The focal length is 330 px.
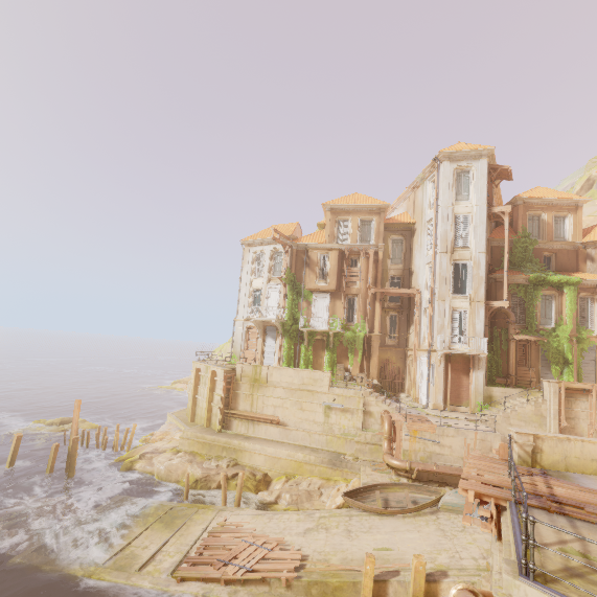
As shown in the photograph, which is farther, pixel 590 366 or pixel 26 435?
pixel 26 435

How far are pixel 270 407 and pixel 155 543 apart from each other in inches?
470

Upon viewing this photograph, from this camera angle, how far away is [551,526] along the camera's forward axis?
5.14 metres

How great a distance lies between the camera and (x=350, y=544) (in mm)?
14955

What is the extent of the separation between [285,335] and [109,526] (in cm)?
1894

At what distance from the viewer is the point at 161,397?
60564 millimetres

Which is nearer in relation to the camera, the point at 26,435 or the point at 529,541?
the point at 529,541

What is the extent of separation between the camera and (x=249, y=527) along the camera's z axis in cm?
1732

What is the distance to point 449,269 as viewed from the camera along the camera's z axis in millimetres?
26744

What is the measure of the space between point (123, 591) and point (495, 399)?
2481cm

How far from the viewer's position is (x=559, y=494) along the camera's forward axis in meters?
8.82

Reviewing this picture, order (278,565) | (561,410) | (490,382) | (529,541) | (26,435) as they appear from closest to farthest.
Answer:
(529,541)
(278,565)
(561,410)
(490,382)
(26,435)

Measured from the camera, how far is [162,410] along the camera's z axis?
50.2 m

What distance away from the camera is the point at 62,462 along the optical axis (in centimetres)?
2740

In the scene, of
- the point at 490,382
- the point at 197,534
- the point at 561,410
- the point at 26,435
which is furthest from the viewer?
the point at 26,435

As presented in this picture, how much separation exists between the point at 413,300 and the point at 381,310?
10.5 ft

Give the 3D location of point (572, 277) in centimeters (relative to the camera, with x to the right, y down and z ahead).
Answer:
(2179, -160, 2697)

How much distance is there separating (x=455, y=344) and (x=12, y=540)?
96.4ft

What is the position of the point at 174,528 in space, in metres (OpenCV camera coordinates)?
(-6.68, 12.38, 17.37)

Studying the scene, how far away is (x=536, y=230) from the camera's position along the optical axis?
31203mm

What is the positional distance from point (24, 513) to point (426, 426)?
23920 mm

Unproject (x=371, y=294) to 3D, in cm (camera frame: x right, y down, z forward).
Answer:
(684, -32, 3140)

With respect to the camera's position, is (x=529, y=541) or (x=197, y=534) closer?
(x=529, y=541)
